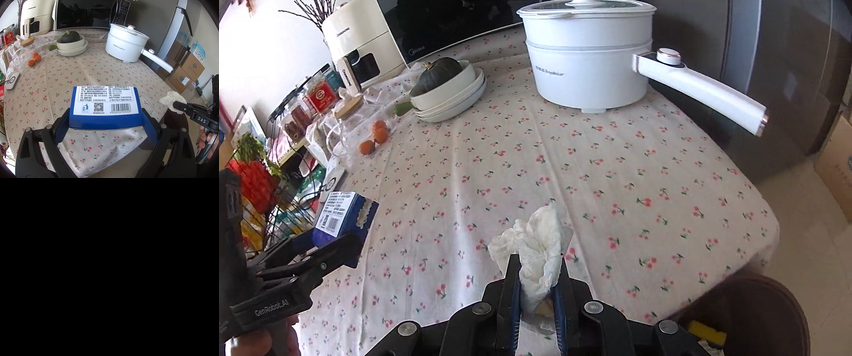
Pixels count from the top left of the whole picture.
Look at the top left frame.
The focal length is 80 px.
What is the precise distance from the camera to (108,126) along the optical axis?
0.087 m

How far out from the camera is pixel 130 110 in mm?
98

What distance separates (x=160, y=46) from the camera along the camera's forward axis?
459 millimetres

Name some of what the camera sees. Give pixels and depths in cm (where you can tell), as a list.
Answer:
- microwave [87, 13]
- cherry-print table [82, 71]: 33.1 cm
- glass jar [27, 53]
- green squash [70, 37]: 33.0 cm
- blue box [105, 105]: 10.0 cm
- air fryer [34, 17]

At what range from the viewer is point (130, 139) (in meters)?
0.181

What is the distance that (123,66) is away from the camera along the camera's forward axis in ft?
1.362

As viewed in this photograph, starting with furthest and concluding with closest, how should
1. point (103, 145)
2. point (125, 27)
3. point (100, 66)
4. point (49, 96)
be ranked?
point (125, 27) > point (100, 66) > point (49, 96) > point (103, 145)

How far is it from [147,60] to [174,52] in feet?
0.909

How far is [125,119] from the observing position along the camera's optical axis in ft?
0.303

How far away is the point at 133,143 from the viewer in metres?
0.176

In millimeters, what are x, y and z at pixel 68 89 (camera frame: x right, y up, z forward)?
(-123, -12, 259)

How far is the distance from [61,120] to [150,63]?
0.680 m

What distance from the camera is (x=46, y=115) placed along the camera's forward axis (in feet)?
0.601

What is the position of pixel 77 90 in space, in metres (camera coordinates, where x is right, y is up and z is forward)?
(-0.038, -0.005, 0.107)

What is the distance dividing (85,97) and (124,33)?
1.189ft

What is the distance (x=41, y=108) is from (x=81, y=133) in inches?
5.66

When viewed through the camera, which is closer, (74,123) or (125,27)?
(74,123)

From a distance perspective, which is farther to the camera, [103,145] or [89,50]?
[89,50]
